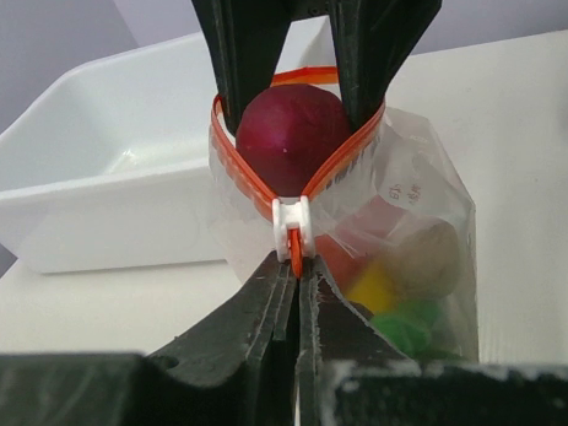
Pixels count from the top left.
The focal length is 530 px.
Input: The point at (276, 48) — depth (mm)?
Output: about 261 mm
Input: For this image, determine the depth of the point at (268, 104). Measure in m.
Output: about 0.194 m
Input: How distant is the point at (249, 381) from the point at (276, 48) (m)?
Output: about 0.219 m
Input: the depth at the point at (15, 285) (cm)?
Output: about 68.4 cm
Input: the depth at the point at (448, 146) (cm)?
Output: about 57.6 cm
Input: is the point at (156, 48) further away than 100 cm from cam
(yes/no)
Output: no
